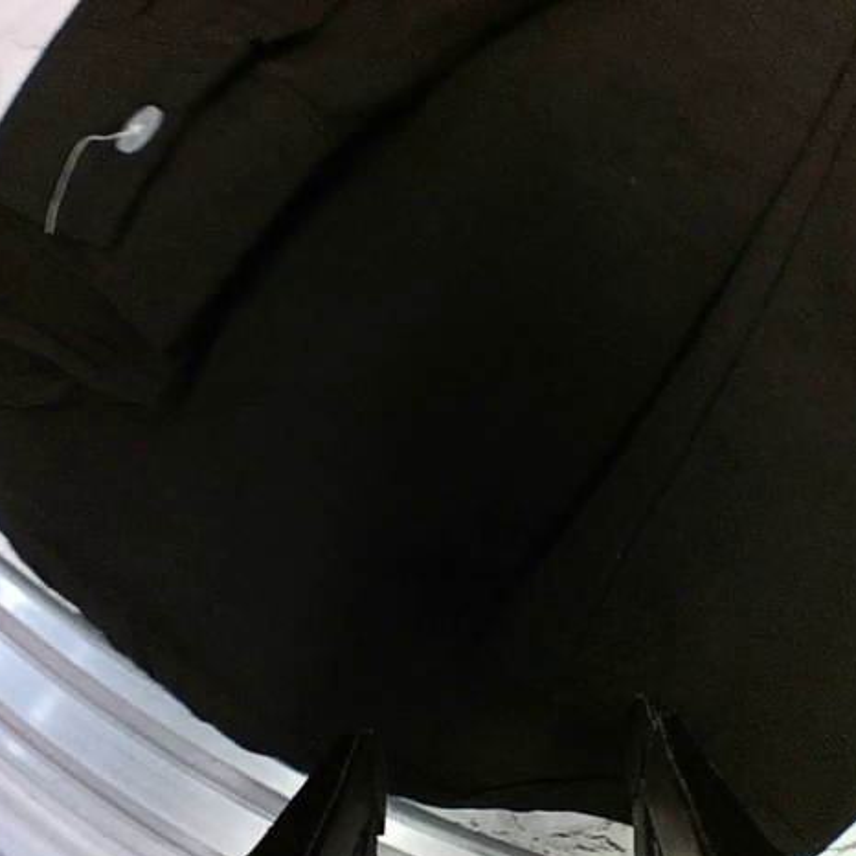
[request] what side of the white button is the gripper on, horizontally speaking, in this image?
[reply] right
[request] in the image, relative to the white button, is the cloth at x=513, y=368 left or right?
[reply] right
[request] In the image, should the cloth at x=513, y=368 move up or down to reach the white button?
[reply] up
